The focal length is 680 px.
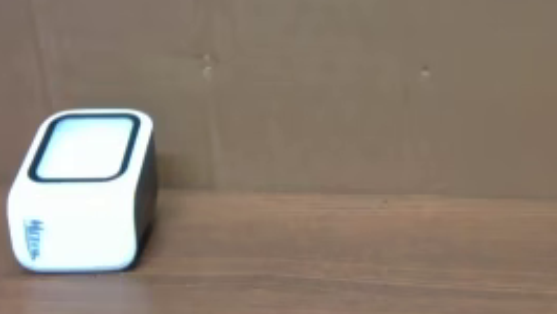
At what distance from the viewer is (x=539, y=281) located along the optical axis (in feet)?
1.551

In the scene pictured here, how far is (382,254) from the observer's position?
1.724 ft

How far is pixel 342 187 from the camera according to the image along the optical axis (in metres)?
0.644

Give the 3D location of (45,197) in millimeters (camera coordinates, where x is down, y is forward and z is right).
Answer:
(30, 510, -162)

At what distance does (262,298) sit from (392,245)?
12.2 cm

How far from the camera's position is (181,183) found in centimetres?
67.3

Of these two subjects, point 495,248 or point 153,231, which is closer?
point 495,248

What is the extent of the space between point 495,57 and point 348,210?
185mm

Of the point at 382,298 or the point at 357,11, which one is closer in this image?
the point at 382,298

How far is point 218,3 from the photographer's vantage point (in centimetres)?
60.8

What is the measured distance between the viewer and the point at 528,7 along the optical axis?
55.8 cm

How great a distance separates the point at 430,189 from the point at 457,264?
0.134 metres

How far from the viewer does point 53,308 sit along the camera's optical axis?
47.9 cm

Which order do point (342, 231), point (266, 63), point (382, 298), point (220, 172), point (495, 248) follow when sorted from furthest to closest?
1. point (220, 172)
2. point (266, 63)
3. point (342, 231)
4. point (495, 248)
5. point (382, 298)

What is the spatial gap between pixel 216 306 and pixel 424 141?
0.841ft

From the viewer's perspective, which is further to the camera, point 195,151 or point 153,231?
point 195,151

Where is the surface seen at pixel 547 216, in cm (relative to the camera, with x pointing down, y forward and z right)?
(5.2, 57.1, 23.8)

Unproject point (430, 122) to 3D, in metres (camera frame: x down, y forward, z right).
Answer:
(-0.031, 0.607, 0.138)

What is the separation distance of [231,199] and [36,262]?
181 mm

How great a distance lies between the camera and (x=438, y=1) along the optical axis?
57.2 centimetres

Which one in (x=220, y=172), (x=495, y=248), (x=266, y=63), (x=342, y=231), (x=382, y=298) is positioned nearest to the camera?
(x=382, y=298)

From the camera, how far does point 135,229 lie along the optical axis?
516mm
